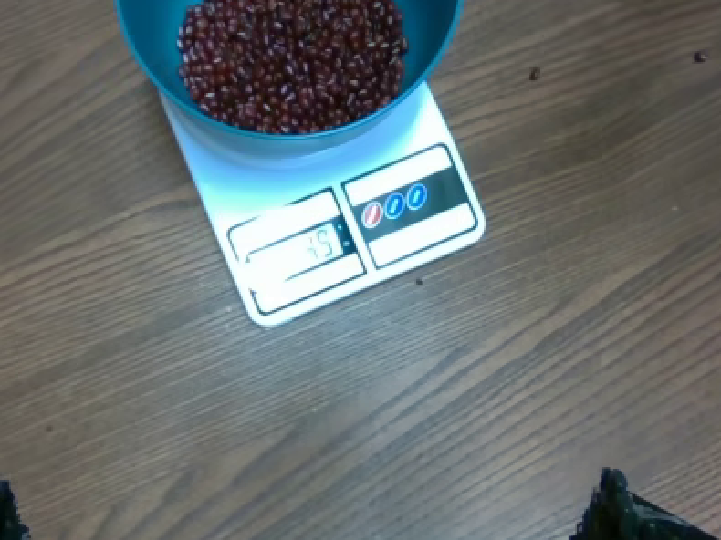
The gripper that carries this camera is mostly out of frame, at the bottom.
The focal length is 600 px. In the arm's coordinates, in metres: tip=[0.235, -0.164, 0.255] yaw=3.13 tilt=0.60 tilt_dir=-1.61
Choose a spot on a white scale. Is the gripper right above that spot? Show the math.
White scale: pixel (336, 216)
Going straight down, the gripper lands at: (303, 426)
Offset right in the picture ≈ 0.019 m
Offset up in the picture ≈ 0.123 m
Picture right, in the arm's axes = (cos(yaw), sin(yaw)) = (cos(3.13), sin(3.13)) = (-1.000, 0.012)
Picture up, in the arm's axes = (-sin(yaw), cos(yaw)) = (-0.012, -1.000)
Move = offset right × picture right + offset up × picture up = 0.019 × (-1.000, 0.012) + 0.123 × (-0.012, -1.000) = (-0.020, -0.123) m
Goal = tip + move = (0.235, -0.164) + (-0.020, -0.123) = (0.215, -0.287) m
Distance to move = √((-0.020)² + (-0.123)²) = 0.125 m
Lined up (within 0.02 m)? 0.125 ≥ 0.02, so no
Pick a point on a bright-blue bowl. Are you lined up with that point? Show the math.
Bright-blue bowl: pixel (429, 30)
Going straight down, the gripper lands at: (303, 426)
Offset right in the picture ≈ 0.066 m
Offset up in the picture ≈ 0.211 m
Picture right, in the arm's axes = (cos(yaw), sin(yaw)) = (cos(3.13), sin(3.13)) = (-1.000, 0.012)
Picture up, in the arm's axes = (-sin(yaw), cos(yaw)) = (-0.012, -1.000)
Move = offset right × picture right + offset up × picture up = 0.066 × (-1.000, 0.012) + 0.211 × (-0.012, -1.000) = (-0.069, -0.210) m
Goal = tip + move = (0.235, -0.164) + (-0.069, -0.210) = (0.166, -0.374) m
Distance to move = √((-0.069)² + (-0.210)²) = 0.221 m
Lined up (within 0.02 m)? 0.221 ≥ 0.02, so no
